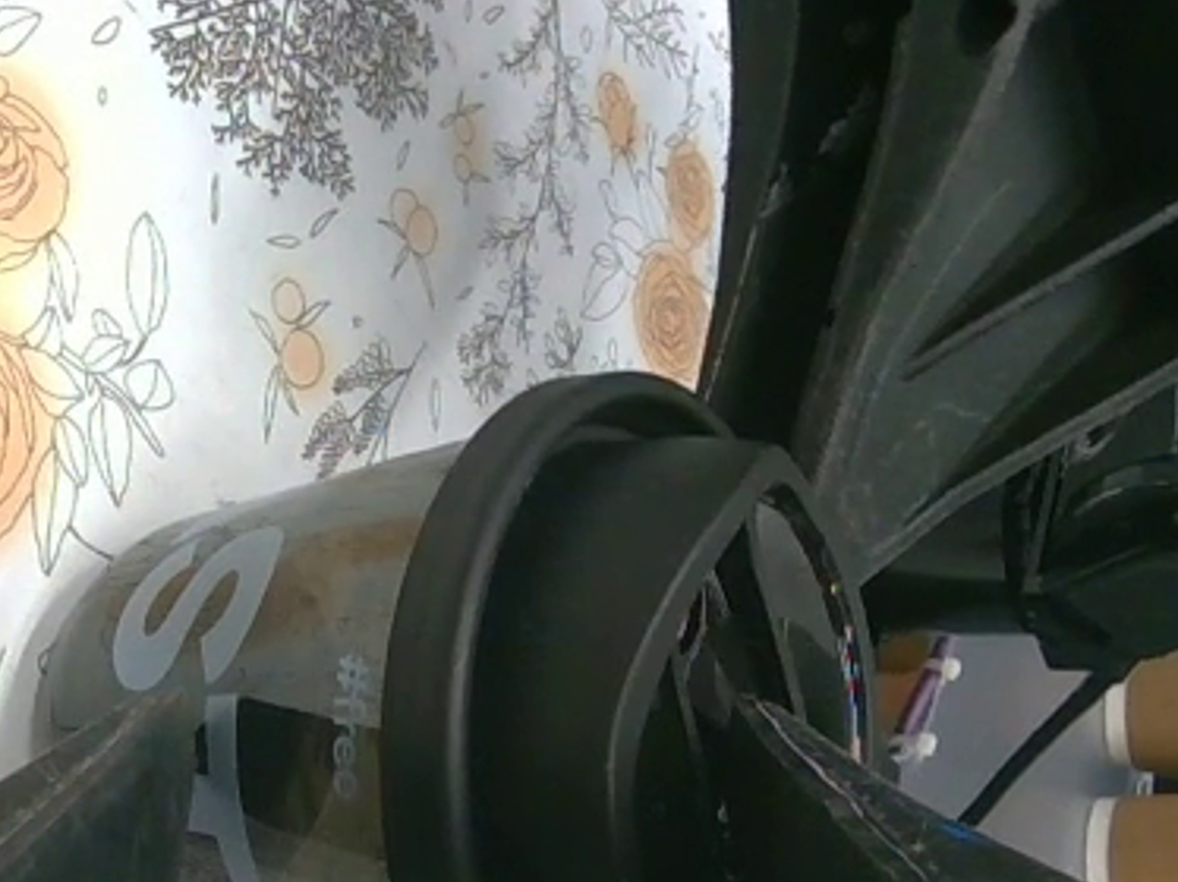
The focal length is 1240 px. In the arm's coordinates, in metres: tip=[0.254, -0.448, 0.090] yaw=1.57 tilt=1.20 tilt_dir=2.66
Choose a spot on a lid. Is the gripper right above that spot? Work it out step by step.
Lid: pixel (581, 722)
Going straight down, the gripper lands at: (452, 727)
Gap right in the picture ≈ -0.016 m (as if seen from straight overhead; perspective puts the point's pixel right of the landing spot)
Gap up in the picture ≈ 0.002 m
Picture right, in the arm's axes = (cos(yaw), sin(yaw)) = (cos(1.57), sin(1.57)) = (0.001, 1.000)
Picture up, in the arm's axes = (-sin(yaw), cos(yaw)) = (-1.000, 0.001)
Move = gap right × picture right + gap up × picture up = -0.016 × (0.001, 1.000) + 0.002 × (-1.000, 0.001) = (-0.002, -0.016) m
Target = tip + move = (0.254, -0.448) + (-0.002, -0.016) = (0.252, -0.464) m
Length of the move = √((-0.002)² + (-0.016)²) = 0.016 m
Lined up (within 0.02 m)? 0.016 < 0.02, so yes
